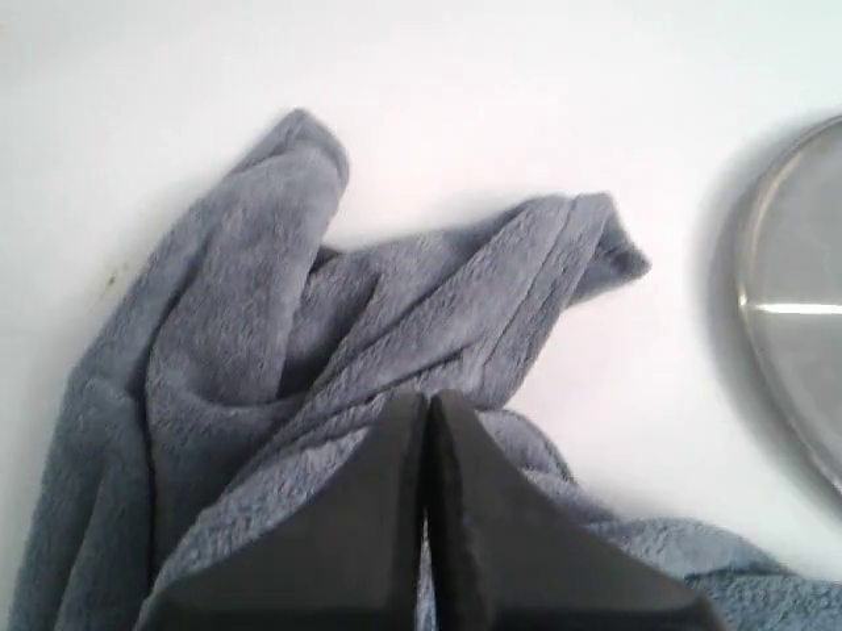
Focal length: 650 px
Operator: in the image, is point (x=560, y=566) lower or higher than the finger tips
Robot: lower
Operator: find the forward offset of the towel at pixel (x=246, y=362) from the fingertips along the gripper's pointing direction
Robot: 0.162 meters
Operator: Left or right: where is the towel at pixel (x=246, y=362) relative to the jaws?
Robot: left
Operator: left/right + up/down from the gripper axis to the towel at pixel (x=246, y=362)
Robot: 0.078 meters left, then 0.059 meters down
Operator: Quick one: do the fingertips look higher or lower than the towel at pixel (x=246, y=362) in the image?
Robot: lower
